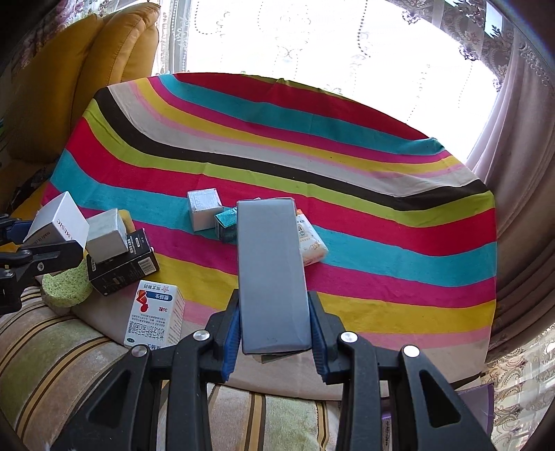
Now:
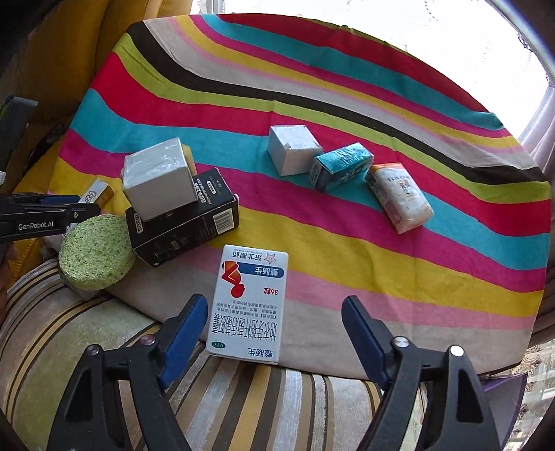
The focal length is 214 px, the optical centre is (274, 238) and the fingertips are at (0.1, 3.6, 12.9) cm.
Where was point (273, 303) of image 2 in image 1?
[163, 317]
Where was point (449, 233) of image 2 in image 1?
[357, 265]
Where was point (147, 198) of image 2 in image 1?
[96, 249]
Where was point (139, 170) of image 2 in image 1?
[92, 229]
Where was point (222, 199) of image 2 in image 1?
[143, 250]
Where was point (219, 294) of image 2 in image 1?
[133, 310]
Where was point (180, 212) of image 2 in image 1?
[118, 258]
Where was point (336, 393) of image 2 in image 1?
[218, 401]
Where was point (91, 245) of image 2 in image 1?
[64, 277]
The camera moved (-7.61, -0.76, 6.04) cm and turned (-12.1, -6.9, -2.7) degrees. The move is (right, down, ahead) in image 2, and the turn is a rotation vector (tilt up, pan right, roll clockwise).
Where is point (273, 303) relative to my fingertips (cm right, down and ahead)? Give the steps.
Same point in image 1: (163, 317)
Lens distortion: too large to triangulate
Depth by eye ~ 11.3 cm
Right of the camera ~ 0.0 cm
Down from the camera ~ 3.6 cm
From the fingertips = (right, down, depth) - fingertips = (0.0, 3.6, 11.3) - (0.1, 3.6, 12.9) = (-0.1, 0.0, -1.6) cm
Between the fingers? yes
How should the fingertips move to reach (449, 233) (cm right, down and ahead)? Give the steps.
Same point in image 1: (357, 265)
Lens distortion: too large to triangulate
Depth by eye ~ 20.5 cm
Right of the camera ~ 22.2 cm
Down from the camera ~ -0.6 cm
From the fingertips = (right, down, depth) - fingertips = (22.2, -0.6, 20.5) - (0.1, 3.6, 12.9) = (22.1, -4.2, 7.6) cm
Between the fingers? no
